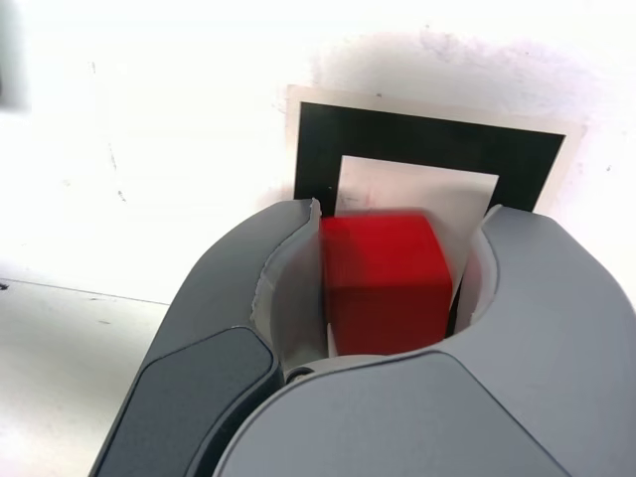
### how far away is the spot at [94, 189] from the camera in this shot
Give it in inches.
About 6.8 in.

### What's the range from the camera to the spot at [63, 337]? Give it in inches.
About 8.8 in.

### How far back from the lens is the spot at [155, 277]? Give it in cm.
About 19.4 cm.

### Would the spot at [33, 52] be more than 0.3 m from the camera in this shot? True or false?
False.

